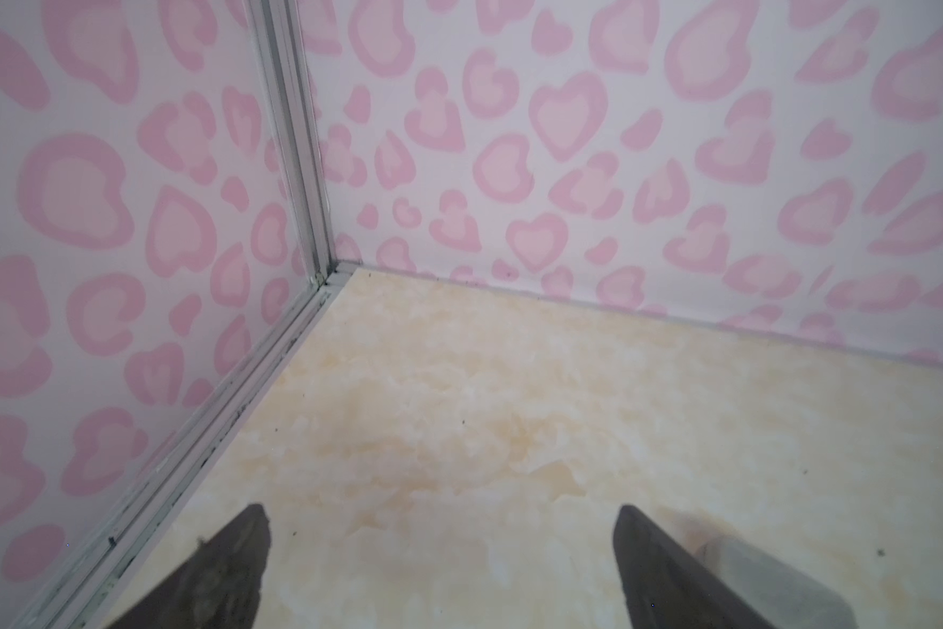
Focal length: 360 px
### The grey speckled block — how far ahead of the fingertips along the approach axis, in meters?
0.045

### is the grey speckled block more right than the gripper fingers
Answer yes or no.
yes

